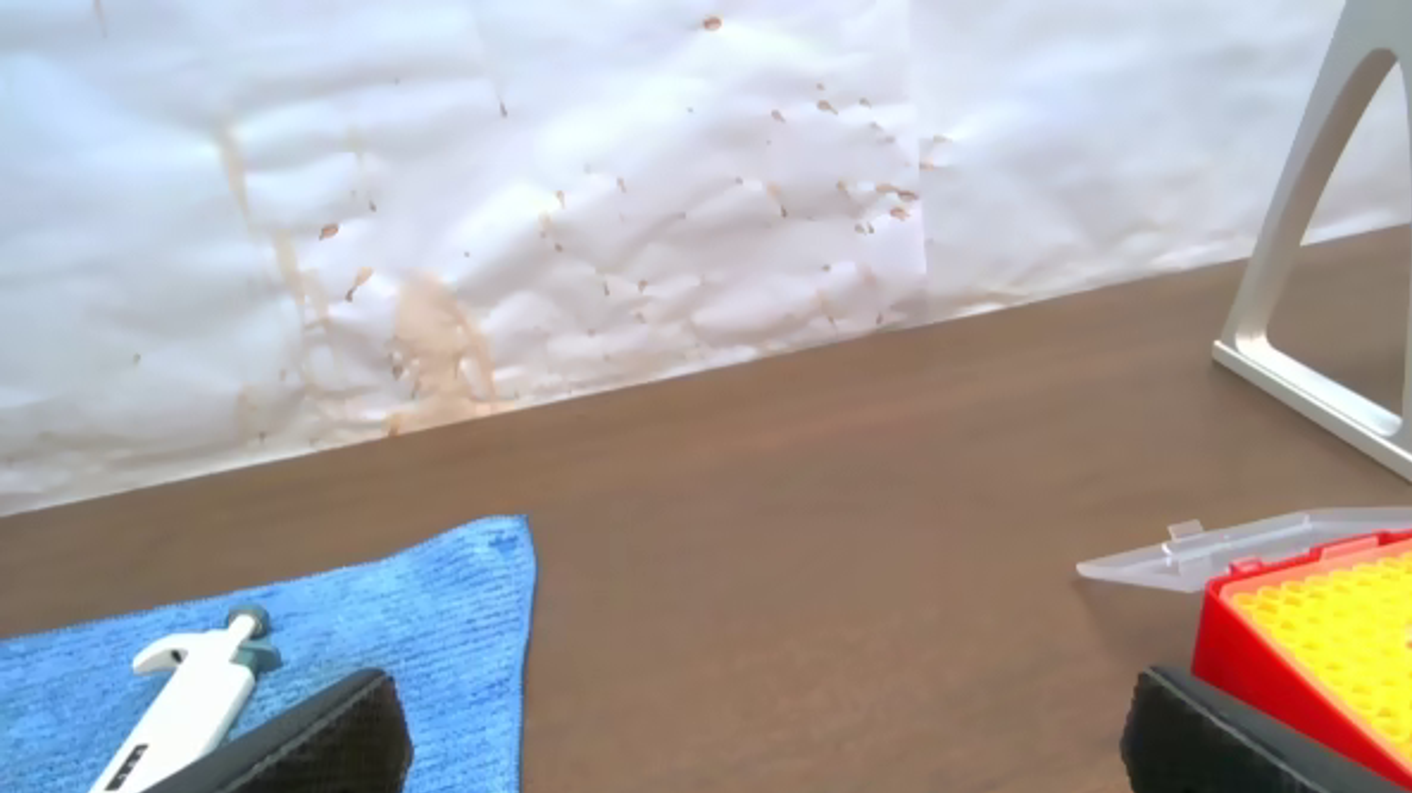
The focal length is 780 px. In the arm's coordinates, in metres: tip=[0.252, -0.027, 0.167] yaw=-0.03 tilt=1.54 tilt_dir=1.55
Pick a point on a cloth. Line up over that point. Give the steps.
Cloth: pixel (408, 625)
Where the gripper would land: below the picture
Gap right in the picture: about -0.208 m
Gap up in the picture: about 0.215 m
Picture right, in the arm's axes = (cos(yaw), sin(yaw)) = (cos(-0.03), sin(-0.03)) = (1.000, -0.030)
Picture up, in the arm's axes = (-sin(yaw), cos(yaw)) = (0.030, 1.000)
Move = gap right * picture right + gap up * picture up = -0.208 * (1.000, -0.030) + 0.215 * (0.030, 1.000) = (-0.202, 0.221) m
Target = tip + move = (0.252, -0.027) + (-0.202, 0.221) = (0.050, 0.194) m
Length of the move = sqrt((-0.202)^2 + 0.221^2) = 0.299 m
Lined up to begin with (within 0.02 m)? 0.299 >= 0.02, so no
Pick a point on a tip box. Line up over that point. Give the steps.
Tip box: pixel (1394, 656)
Where the gripper would land: below the picture
Gap right in the picture: about 0.177 m
Gap up in the picture: about 0.118 m
Picture right, in the arm's axes = (cos(yaw), sin(yaw)) = (cos(-0.03), sin(-0.03)) = (1.000, -0.030)
Picture up, in the arm's axes = (-sin(yaw), cos(yaw)) = (0.030, 1.000)
Move = gap right * picture right + gap up * picture up = 0.177 * (1.000, -0.030) + 0.118 * (0.030, 1.000) = (0.181, 0.113) m
Target = tip + move = (0.252, -0.027) + (0.181, 0.113) = (0.433, 0.086) m
Length of the move = sqrt(0.181^2 + 0.113^2) = 0.213 m
Lined up to begin with (within 0.02 m)? 0.213 >= 0.02, so no
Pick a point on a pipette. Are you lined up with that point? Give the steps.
Pipette: pixel (175, 720)
Where the gripper would land: below the picture
Gap right in the picture: about -0.269 m
Gap up in the picture: about 0.140 m
Picture right, in the arm's axes = (cos(yaw), sin(yaw)) = (cos(-0.03), sin(-0.03)) = (1.000, -0.030)
Picture up, in the arm's axes = (-sin(yaw), cos(yaw)) = (0.030, 1.000)
Move = gap right * picture right + gap up * picture up = -0.269 * (1.000, -0.030) + 0.140 * (0.030, 1.000) = (-0.265, 0.148) m
Target = tip + move = (0.252, -0.027) + (-0.265, 0.148) = (-0.013, 0.121) m
Length of the move = sqrt((-0.265)^2 + 0.148^2) = 0.304 m
Lined up (within 0.02 m)? 0.304 >= 0.02, so no
